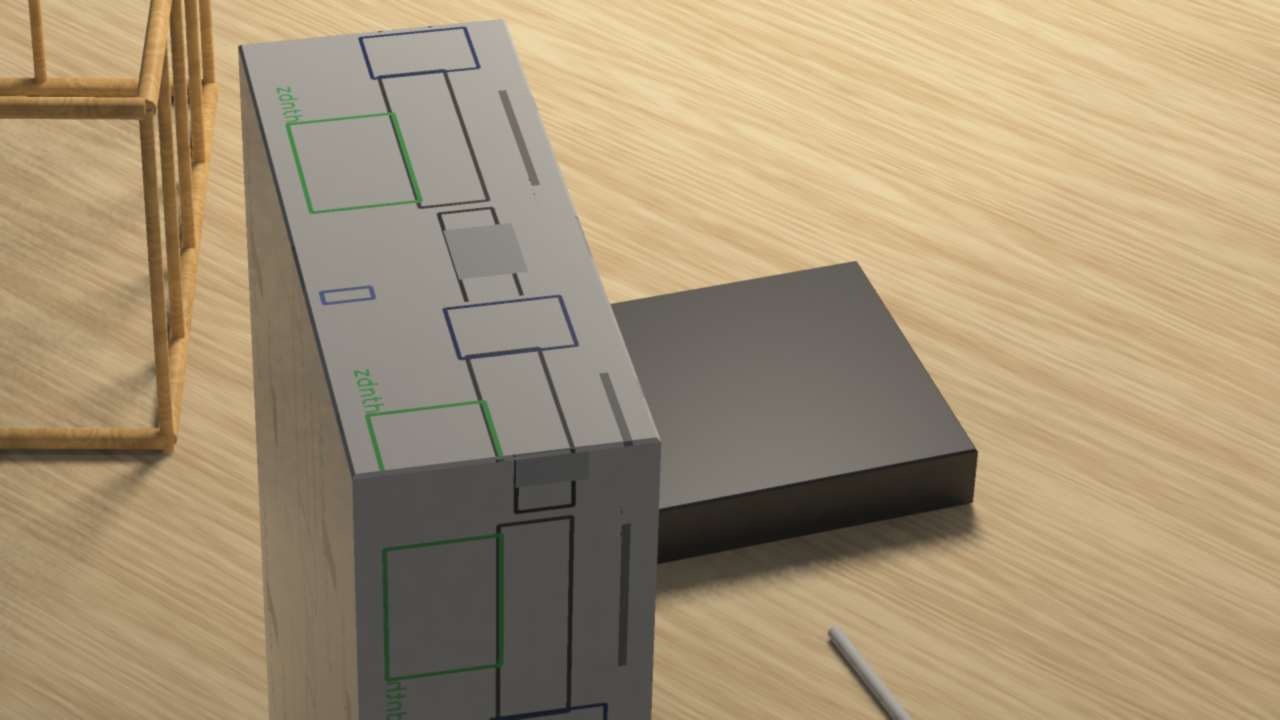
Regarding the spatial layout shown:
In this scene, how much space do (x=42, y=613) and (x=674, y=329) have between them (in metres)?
0.21

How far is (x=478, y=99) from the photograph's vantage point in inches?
33.61

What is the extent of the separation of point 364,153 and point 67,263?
366 millimetres

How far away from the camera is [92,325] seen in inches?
45.49

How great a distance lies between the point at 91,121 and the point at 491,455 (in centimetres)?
52.5

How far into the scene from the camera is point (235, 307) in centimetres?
116.5

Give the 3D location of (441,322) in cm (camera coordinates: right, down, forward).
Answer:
(-4.1, -0.8, 78.6)

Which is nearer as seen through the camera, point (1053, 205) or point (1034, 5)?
point (1053, 205)

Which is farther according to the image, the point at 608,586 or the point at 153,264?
the point at 153,264

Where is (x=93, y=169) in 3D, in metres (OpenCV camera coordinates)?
(-0.176, -0.062, 1.222)

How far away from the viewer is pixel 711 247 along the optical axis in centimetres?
119.6

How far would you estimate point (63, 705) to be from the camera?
3.344 ft

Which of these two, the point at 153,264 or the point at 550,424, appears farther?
the point at 153,264

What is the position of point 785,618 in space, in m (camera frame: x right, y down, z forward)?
(0.041, 0.072, 1.055)

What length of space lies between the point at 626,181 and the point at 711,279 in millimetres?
59

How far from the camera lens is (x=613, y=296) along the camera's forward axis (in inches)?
46.23

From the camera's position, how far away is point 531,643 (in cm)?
78.2

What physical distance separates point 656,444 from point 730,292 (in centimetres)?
38.8

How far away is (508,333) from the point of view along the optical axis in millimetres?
784

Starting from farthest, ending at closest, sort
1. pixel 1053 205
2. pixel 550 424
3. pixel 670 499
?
1. pixel 1053 205
2. pixel 670 499
3. pixel 550 424

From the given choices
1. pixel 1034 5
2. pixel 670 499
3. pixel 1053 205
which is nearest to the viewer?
pixel 670 499

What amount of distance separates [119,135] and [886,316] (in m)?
0.27

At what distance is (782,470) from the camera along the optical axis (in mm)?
1075
